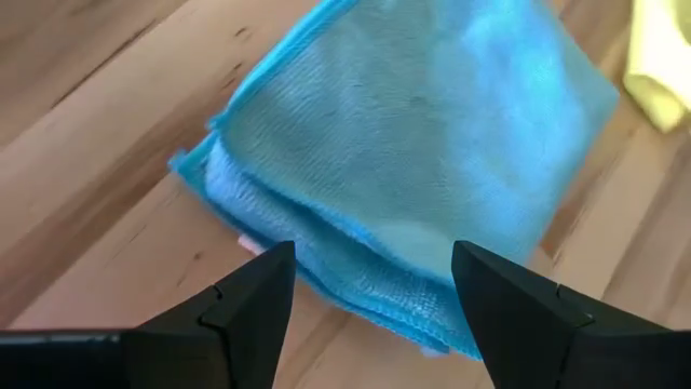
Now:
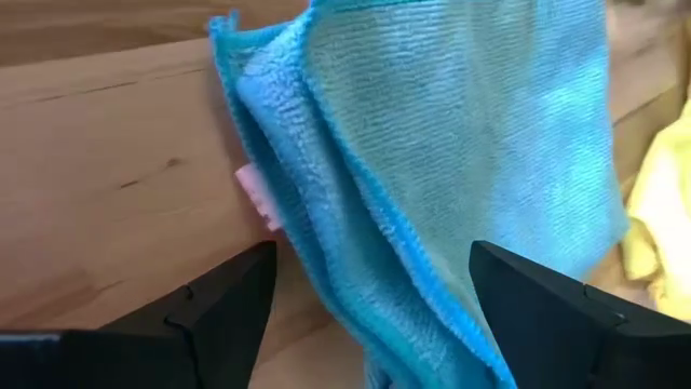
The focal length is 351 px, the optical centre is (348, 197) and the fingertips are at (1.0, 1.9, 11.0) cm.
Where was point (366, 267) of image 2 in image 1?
[353, 264]
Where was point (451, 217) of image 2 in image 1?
[415, 189]
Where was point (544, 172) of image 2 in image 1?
[495, 101]
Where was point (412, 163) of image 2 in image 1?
[358, 171]
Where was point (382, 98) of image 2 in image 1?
[307, 141]
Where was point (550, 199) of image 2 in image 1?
[511, 120]
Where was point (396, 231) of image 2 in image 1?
[358, 234]
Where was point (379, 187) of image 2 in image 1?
[329, 211]
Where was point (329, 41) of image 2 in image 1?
[246, 130]
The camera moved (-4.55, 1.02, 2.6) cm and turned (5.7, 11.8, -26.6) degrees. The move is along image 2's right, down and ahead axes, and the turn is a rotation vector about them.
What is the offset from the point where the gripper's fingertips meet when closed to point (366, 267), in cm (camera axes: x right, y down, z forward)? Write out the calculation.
Same point in image 1: (353, 264)
Lens distortion: small
With the camera's turn undone = (353, 264) rotated by (-5.7, -11.8, 26.6) degrees = (241, 280)
Shift in x = 241 - 366 = -125 px
Pixels from centre = 241 - 348 = -107 px
Depth = (focal length * move right - pixels from centre * move ahead) / shift = (351 * (-4.55) - (-107) * 2.6) / (-125) = (-1597.05 - (-278.2)) / (-125) = -1318.85 / (-125) = 10.6 cm
Right of the camera = (x - centre x) * depth / focal length = (366 - 348) * 10.6 / 351 = 0.5 cm
Down from the camera = (y - centre y) * depth / focal length = (267 - 197) * 10.6 / 351 = 2.1 cm
Offset = (right, down, depth) - fingertips = (0.5, 2.1, 10.6) - (1.0, 1.9, 11.0) = (-0.5, 0.2, -0.4) cm
Would the fingertips close on that exact spot? yes
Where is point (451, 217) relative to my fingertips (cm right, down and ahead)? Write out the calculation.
Same point in image 1: (415, 189)
Lens distortion: small
With the camera's turn undone = (415, 189) rotated by (-5.7, -11.8, 26.6) degrees = (333, 237)
Shift in x = 333 - 451 = -118 px
Pixels from centre = 333 - 348 = -15 px
Depth = (focal length * move right - pixels from centre * move ahead) / shift = (351 * (-4.55) - (-15) * 2.6) / (-118) = (-1597.05 - (-39)) / (-118) = -1558.05 / (-118) = 13.2 cm
Right of the camera = (x - centre x) * depth / focal length = (451 - 348) * 13.2 / 351 = 3.9 cm
Down from the camera = (y - centre y) * depth / focal length = (217 - 197) * 13.2 / 351 = 0.8 cm
Offset = (right, down, depth) - fingertips = (3.9, 0.8, 13.2) - (1.0, 1.9, 11.0) = (2.9, -1.1, 2.2) cm
Would the fingertips close on that exact spot? no
